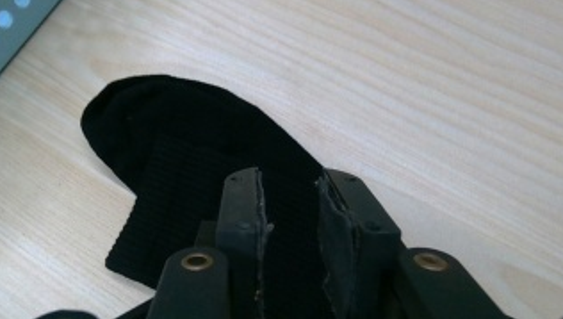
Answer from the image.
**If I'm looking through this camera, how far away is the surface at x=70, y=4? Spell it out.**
twenty-three centimetres

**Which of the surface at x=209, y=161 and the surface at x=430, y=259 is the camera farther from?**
the surface at x=209, y=161

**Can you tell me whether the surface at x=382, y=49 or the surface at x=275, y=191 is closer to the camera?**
the surface at x=275, y=191

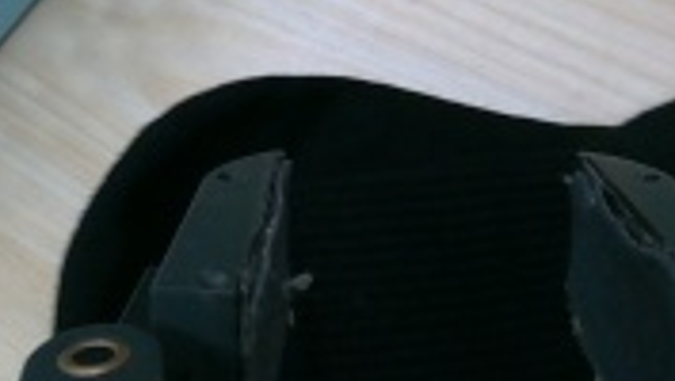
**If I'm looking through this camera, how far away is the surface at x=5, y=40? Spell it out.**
twenty-three centimetres

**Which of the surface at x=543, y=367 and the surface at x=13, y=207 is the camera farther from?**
the surface at x=13, y=207

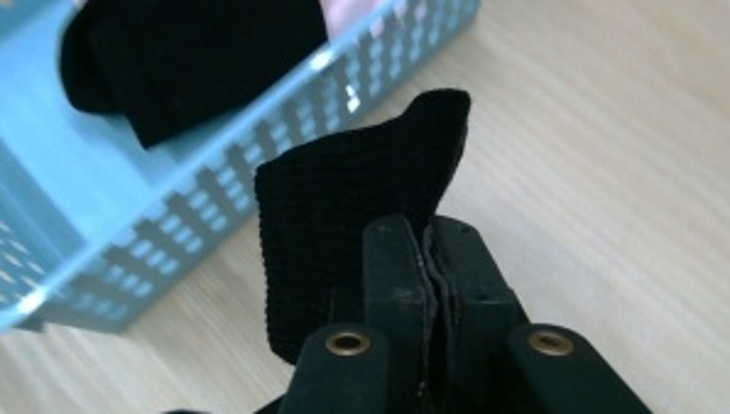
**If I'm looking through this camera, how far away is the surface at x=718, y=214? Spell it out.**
twenty-seven centimetres

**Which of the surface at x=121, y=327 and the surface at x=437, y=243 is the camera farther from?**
the surface at x=121, y=327

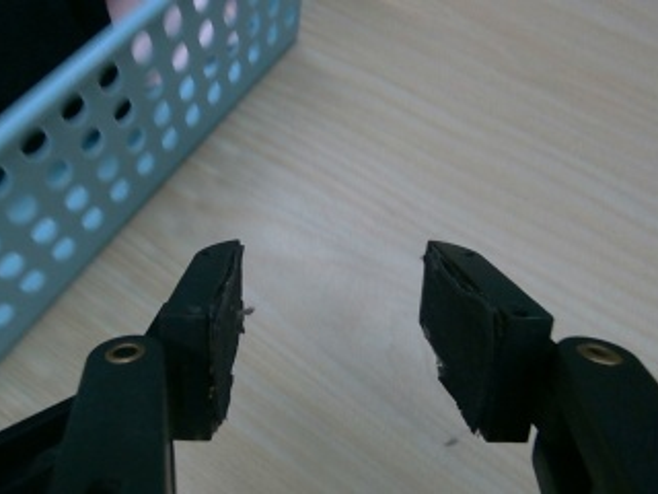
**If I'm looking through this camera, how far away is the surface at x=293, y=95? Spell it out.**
twenty-two centimetres

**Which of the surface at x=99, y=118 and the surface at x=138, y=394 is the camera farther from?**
the surface at x=99, y=118

